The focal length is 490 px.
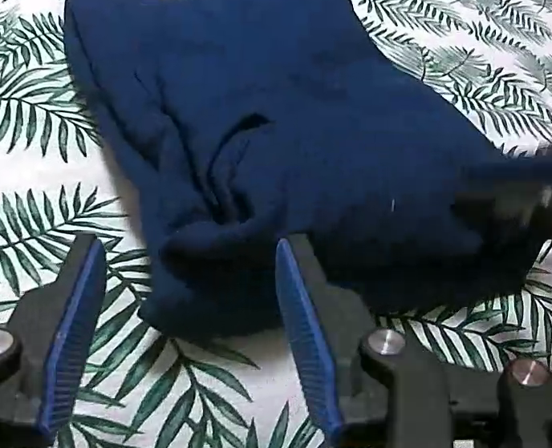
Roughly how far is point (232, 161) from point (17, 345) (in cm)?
14.0

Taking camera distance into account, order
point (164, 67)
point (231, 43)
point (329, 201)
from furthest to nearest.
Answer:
point (231, 43) → point (164, 67) → point (329, 201)

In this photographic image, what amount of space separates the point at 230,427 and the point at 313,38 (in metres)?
0.274

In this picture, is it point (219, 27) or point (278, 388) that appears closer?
point (278, 388)

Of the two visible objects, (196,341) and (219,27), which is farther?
(219,27)

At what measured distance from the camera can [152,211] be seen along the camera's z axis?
21.2 cm

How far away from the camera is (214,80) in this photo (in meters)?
0.272

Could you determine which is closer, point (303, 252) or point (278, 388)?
point (303, 252)

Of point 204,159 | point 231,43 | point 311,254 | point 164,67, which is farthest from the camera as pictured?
point 231,43

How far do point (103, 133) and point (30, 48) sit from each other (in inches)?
4.54

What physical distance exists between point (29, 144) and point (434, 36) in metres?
0.463

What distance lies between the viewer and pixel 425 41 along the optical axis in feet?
1.691

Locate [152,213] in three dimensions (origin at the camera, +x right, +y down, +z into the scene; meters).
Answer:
(-0.053, -0.004, 0.210)

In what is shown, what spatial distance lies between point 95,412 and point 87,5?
0.316 m

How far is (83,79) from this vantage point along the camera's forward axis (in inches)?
11.91

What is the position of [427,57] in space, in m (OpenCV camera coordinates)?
(0.166, -0.169, 0.489)

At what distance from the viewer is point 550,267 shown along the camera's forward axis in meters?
0.289

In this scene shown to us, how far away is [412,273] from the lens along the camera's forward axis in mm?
219

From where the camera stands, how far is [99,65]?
0.952 feet

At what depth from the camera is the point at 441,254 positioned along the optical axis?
8.47 inches

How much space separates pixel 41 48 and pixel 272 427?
0.305 meters

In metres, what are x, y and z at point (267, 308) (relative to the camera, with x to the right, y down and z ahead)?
(-0.003, 0.034, 0.195)

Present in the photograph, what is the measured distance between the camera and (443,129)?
0.247 metres
